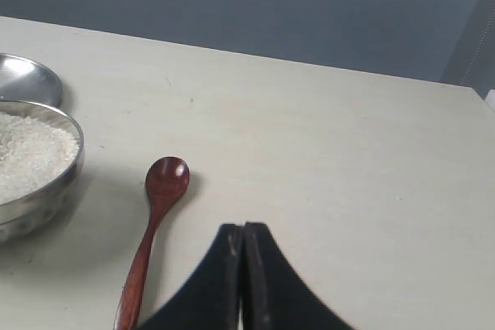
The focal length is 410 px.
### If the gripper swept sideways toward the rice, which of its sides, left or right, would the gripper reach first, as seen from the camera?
Right.

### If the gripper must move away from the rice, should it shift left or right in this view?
Right.

